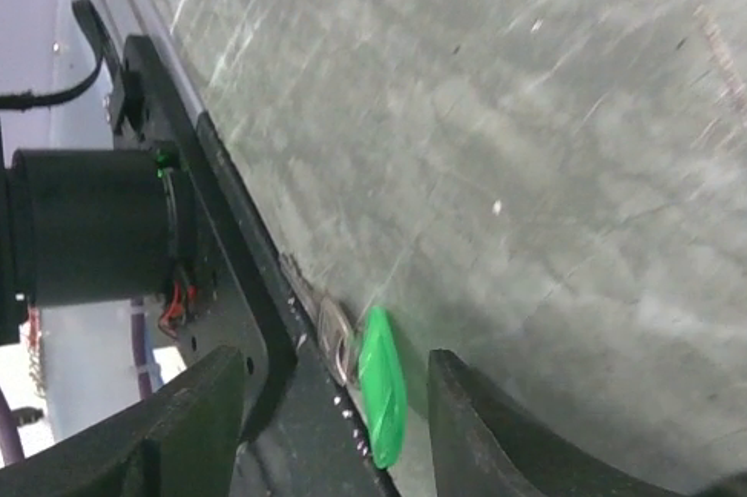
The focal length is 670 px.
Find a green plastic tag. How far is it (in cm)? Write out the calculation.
Pixel: (381, 375)
Edges: (370, 311), (394, 461)
Span in the image = √((394 − 370)² + (461 − 311)²) = 152 px
True span ≈ 3.9 cm
Distance = focal length × true span ÷ span in the image = 670 × 3.9 ÷ 152 = 17.2 cm
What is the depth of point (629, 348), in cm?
11.4
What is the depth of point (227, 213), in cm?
25.0
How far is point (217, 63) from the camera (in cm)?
25.8
